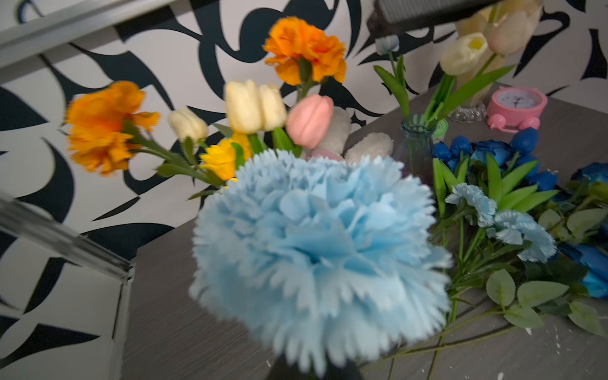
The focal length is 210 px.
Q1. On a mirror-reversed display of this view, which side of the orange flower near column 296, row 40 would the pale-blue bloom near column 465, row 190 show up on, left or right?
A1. left

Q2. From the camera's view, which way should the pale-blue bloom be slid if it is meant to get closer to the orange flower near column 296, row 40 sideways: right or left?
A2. left

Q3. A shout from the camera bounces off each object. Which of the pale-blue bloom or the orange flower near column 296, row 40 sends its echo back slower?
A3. the pale-blue bloom

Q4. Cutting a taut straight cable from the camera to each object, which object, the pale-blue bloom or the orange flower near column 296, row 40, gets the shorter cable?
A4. the orange flower

